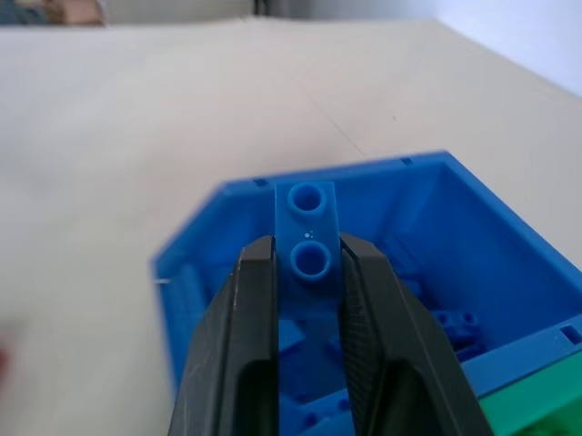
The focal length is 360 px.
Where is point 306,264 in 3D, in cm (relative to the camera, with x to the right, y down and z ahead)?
(0.5, 1.1, 8.4)

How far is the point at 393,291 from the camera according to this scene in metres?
0.07

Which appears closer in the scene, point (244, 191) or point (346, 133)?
point (244, 191)

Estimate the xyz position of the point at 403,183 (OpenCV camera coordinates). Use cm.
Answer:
(6.4, -1.8, 19.8)

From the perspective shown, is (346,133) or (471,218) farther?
(346,133)

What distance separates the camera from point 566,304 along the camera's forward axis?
149 millimetres

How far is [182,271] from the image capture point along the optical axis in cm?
16.2

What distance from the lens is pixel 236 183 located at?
6.36 inches

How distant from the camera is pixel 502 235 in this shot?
174 mm

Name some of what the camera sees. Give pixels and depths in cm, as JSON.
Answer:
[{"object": "small blue brick", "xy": [309, 238], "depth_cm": 8.7}]

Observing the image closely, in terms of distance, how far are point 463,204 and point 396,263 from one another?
0.178 ft

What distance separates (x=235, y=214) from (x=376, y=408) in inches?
4.47

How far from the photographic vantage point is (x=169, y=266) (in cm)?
16.1

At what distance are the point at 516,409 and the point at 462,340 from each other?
0.07 m

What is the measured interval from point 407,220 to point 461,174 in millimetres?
42

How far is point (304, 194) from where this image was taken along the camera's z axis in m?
0.09

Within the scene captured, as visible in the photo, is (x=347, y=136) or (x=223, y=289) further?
(x=347, y=136)

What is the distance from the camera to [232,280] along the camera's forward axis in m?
0.07
